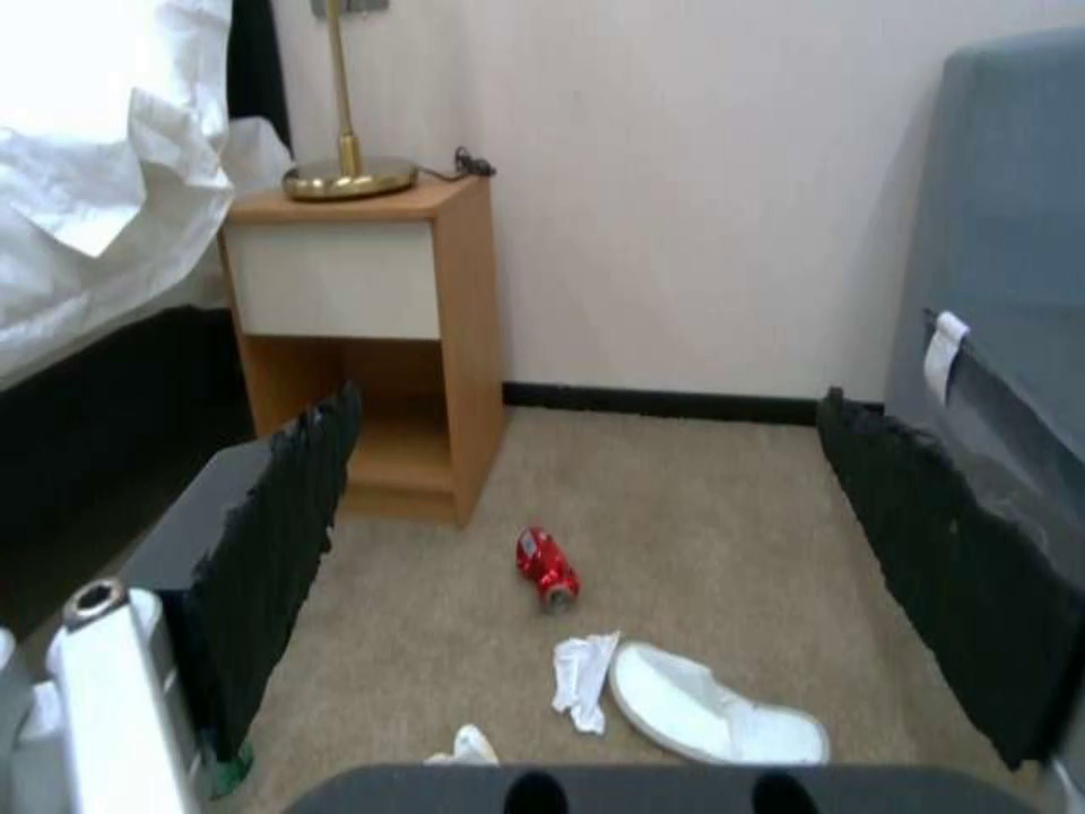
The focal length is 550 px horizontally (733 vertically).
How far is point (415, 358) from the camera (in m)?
1.247
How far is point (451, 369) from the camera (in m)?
0.919
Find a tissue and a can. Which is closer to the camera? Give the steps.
Tissue: pixel (586, 677), depth ≈ 74.8 cm
Can: pixel (548, 565), depth ≈ 86.9 cm
Compare the depths: 74.8 < 86.9
Closer to the camera: tissue
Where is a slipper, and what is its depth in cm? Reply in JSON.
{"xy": [712, 707], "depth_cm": 67.9}
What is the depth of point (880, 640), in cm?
79.5
